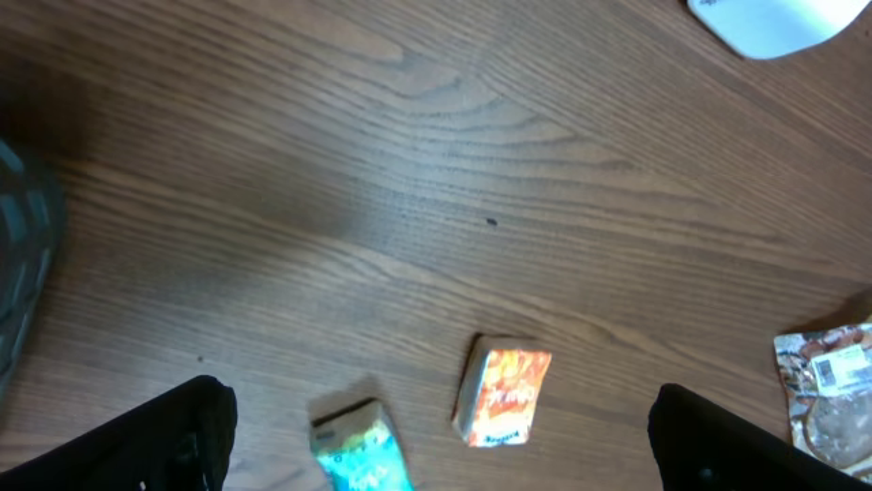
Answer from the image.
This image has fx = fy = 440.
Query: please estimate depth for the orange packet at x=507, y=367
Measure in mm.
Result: 304 millimeters
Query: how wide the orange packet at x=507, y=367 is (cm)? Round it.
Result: 6 centimeters
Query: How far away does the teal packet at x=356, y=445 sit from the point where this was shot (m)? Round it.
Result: 0.28 meters
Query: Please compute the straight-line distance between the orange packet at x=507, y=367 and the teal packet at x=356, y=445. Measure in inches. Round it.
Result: 4 inches
